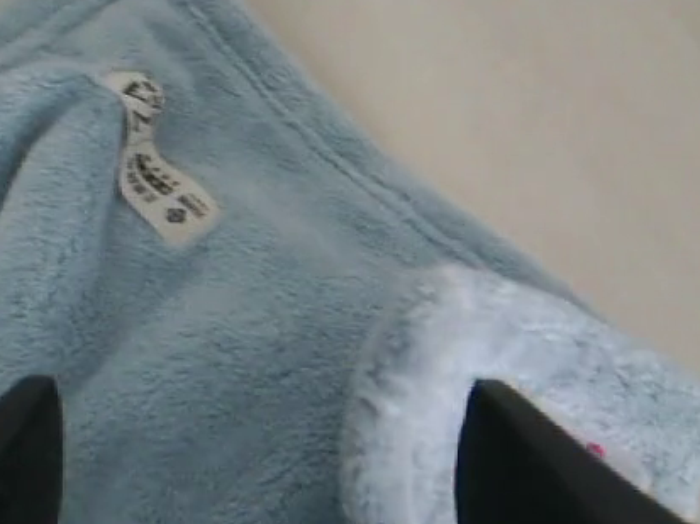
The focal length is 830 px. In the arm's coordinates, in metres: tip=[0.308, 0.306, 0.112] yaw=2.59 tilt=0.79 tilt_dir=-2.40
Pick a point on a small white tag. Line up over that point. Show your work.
Small white tag: pixel (170, 199)
Going straight down, the gripper lands at: (155, 485)
Error right in the image ≈ 0.000 m
Error up in the image ≈ 0.081 m
Image right, in the arm's axes = (cos(yaw), sin(yaw)) = (cos(2.59), sin(2.59)) = (-0.852, 0.524)
Image up, in the arm's axes = (-sin(yaw), cos(yaw)) = (-0.524, -0.852)
Move = error right × image right + error up × image up = 0.000 × (-0.852, 0.524) + 0.081 × (-0.524, -0.852) = (-0.042, -0.069) m
Goal = tip + move = (0.308, 0.306) + (-0.042, -0.069) = (0.266, 0.237) m
Distance to move = √((-0.042)² + (-0.069)²) = 0.081 m
Lined up before the move (within 0.02 m)? 0.081 ≥ 0.02, so no
